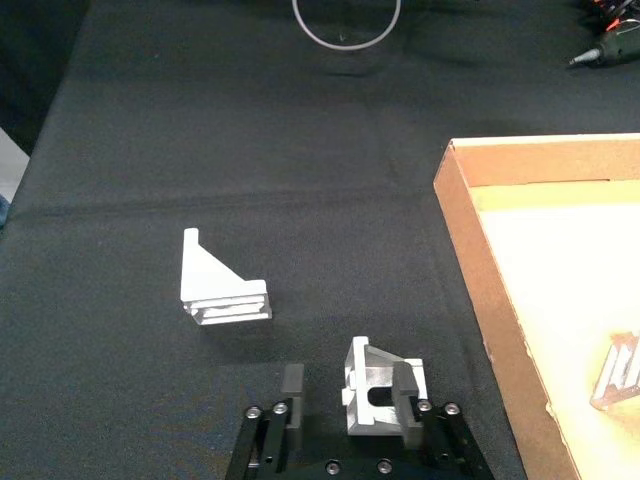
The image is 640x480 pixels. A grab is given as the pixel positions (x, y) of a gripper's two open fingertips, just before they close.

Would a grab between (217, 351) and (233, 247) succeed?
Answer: Yes

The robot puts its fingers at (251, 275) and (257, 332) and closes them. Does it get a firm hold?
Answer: Yes

